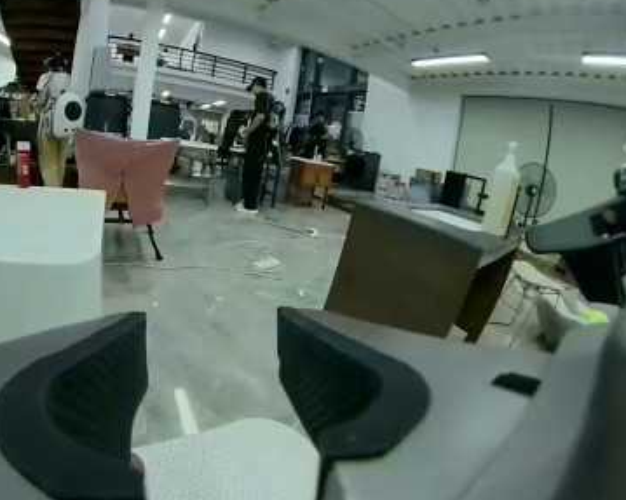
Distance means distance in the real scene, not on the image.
How far is the spot at pixel (164, 262) away from the spot at pixel (285, 6)?

Best guess: 3.42 m.

Compute the depth of the spot at pixel (79, 75) in camera coordinates.

Looks like 1.79 m.

Please determine how far apart the spot at pixel (190, 234) and the spot at pixel (354, 154) are.

It's about 3.92 m.

What's the distance from my viewpoint to the spot at pixel (225, 403)?

I'd say 0.88 m.

